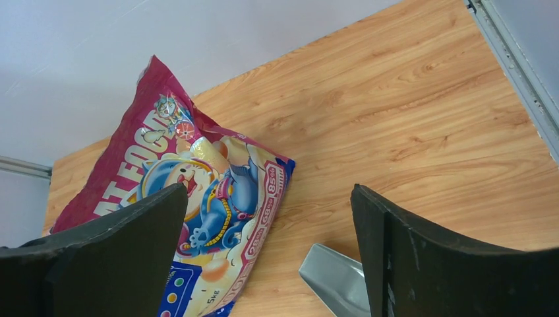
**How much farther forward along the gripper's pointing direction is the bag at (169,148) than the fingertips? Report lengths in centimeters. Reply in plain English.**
The forward offset of the bag from the gripper's fingertips along the gripper's pointing direction is 11.8 centimeters.

